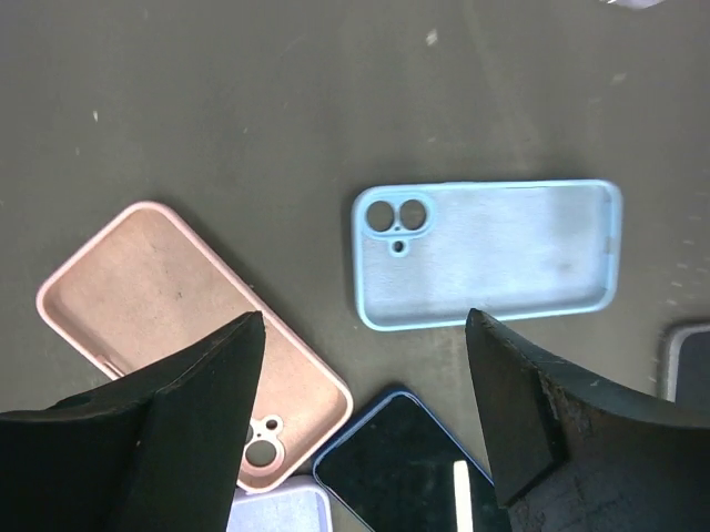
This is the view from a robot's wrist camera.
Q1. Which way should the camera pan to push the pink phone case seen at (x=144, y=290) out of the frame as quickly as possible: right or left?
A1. Right.

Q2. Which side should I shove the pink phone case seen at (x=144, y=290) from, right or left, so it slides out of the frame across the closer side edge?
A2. Right.

